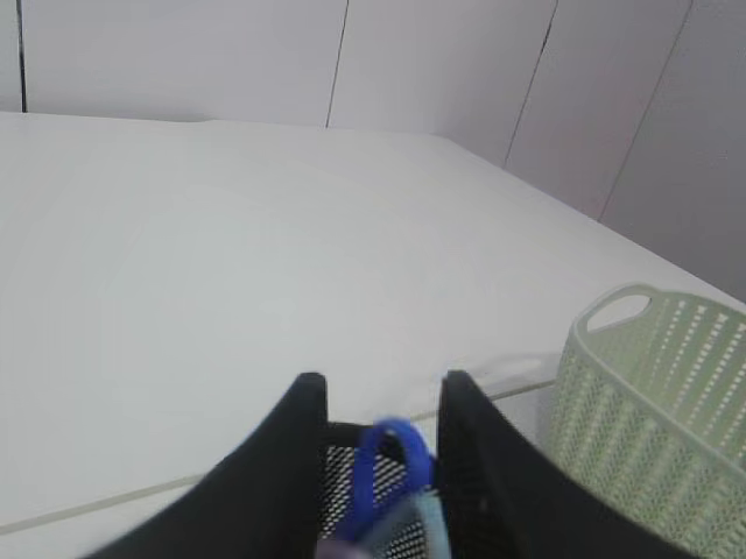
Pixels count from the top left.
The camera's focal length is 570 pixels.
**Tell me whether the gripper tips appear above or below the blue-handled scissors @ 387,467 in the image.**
above

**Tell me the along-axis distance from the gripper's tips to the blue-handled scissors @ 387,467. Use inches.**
1.9

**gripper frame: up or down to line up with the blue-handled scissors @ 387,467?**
down

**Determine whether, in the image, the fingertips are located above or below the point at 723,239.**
below

